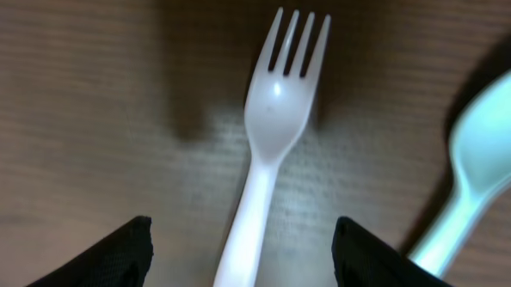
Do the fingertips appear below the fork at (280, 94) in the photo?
yes
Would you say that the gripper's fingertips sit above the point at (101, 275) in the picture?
yes
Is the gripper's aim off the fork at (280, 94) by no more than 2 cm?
no
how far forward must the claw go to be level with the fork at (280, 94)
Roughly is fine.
3 cm
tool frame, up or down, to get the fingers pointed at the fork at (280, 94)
up
